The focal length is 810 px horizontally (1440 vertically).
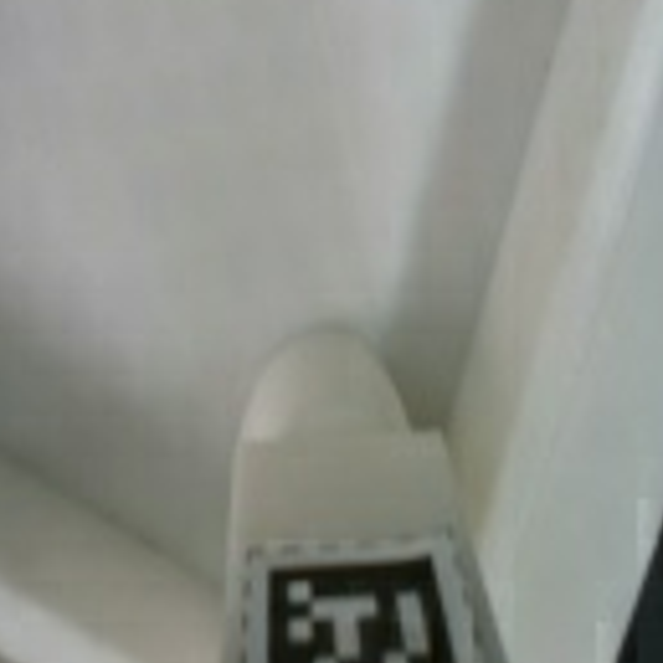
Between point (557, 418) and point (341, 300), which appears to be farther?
point (341, 300)

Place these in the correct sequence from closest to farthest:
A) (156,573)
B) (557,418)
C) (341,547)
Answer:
(341,547), (557,418), (156,573)

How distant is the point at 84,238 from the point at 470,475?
0.070 metres

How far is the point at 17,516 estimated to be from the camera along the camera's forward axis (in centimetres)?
13.6

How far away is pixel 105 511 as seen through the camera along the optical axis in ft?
0.490

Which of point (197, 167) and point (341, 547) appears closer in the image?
point (341, 547)

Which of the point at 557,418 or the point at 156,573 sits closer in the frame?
the point at 557,418

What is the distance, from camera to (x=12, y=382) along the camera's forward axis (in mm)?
144

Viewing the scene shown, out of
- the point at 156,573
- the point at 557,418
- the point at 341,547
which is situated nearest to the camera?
the point at 341,547

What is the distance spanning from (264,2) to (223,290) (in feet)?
0.095

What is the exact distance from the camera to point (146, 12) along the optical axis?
137 millimetres

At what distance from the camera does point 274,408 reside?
13.8 cm

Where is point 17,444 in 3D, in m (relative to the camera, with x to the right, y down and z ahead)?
(-0.057, 0.012, 0.146)

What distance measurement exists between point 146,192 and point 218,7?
0.022m

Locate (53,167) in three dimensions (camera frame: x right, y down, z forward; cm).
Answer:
(-4.8, -1.6, 14.0)

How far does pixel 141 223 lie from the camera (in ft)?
0.466

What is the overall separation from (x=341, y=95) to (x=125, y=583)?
2.38 inches

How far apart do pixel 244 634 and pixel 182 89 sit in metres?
0.075

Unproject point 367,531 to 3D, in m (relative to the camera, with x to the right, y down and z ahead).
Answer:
(0.004, 0.013, 0.090)

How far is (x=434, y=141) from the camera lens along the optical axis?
0.144m

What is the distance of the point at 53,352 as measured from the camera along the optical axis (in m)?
0.144

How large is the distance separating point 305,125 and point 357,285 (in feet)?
0.061

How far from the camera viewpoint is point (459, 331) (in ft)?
0.490
